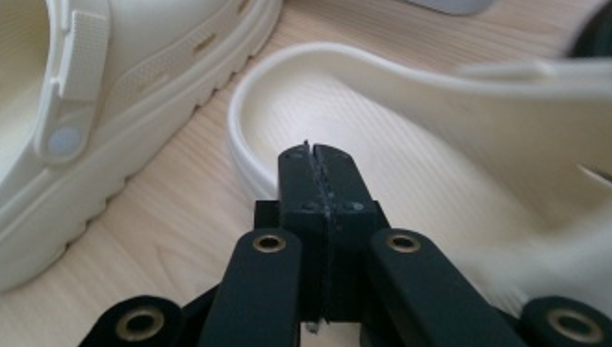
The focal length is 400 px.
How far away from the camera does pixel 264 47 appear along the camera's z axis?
10.07 inches

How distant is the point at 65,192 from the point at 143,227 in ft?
0.14

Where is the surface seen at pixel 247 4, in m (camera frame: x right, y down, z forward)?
(-0.035, -0.099, 0.231)

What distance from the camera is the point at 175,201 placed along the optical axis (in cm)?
21.6

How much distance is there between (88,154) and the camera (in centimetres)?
19.2

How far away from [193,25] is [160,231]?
0.11 m

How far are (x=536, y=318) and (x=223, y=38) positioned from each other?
21.0cm

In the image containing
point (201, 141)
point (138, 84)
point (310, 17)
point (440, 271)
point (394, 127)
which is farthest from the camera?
point (310, 17)

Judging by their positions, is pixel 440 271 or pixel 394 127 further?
pixel 394 127

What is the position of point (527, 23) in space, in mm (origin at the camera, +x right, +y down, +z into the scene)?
(125, -85, 233)

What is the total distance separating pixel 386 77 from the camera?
17.4cm

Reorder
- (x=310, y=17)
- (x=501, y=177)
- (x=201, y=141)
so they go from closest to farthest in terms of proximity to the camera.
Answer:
1. (x=501, y=177)
2. (x=201, y=141)
3. (x=310, y=17)

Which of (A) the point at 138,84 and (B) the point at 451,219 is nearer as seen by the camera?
(B) the point at 451,219

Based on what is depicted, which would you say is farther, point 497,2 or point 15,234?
point 497,2

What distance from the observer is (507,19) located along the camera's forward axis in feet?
0.78

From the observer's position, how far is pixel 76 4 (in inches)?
6.11

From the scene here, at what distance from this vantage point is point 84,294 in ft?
0.66

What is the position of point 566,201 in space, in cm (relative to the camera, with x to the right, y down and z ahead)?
(8.7, 0.9, 14.2)

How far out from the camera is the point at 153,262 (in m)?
0.20

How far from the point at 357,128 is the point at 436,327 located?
0.432 ft

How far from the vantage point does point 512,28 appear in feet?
0.76

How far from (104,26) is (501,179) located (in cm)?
17.2

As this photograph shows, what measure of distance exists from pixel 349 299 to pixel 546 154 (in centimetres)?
9.8
